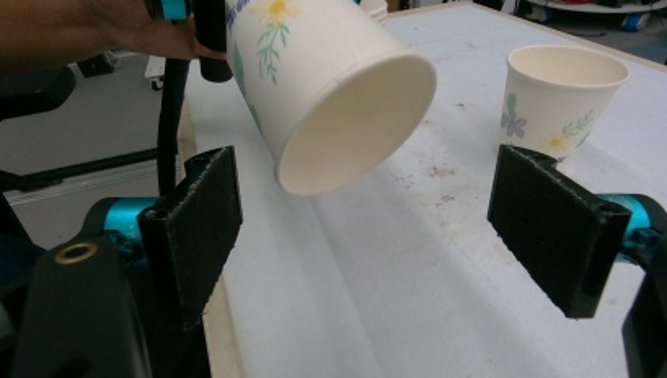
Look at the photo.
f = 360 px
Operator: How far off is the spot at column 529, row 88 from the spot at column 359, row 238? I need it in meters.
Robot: About 0.148 meters
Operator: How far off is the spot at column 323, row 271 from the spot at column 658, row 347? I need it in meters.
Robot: About 0.170 meters
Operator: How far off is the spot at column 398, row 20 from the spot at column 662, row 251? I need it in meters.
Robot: About 0.592 meters
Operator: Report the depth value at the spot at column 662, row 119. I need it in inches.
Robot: About 12.6 inches
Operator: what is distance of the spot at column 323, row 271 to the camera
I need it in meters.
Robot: About 0.217 meters
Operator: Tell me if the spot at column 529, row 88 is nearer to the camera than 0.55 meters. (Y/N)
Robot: Y
